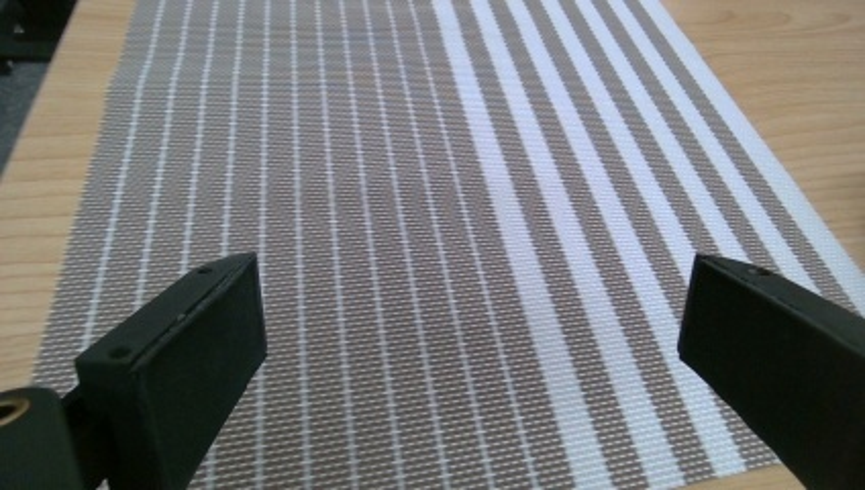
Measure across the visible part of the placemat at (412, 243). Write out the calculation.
Real span ≈ 30.1 cm
Edges: (72, 243), (837, 243)
Span in pixels = 837 − 72 = 765 px
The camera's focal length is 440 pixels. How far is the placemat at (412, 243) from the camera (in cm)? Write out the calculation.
Distance from the camera = focal length × real span ÷ span in pixels = 440 × 30.1 ÷ 765 = 17.3 cm
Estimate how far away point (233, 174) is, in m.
0.171
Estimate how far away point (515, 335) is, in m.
0.151
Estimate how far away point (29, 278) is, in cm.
14.2
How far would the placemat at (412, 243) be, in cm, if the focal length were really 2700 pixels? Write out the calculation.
Distance from the camera = focal length × real span ÷ span in pixels = 2700 × 30.1 ÷ 765 = 106.2 cm
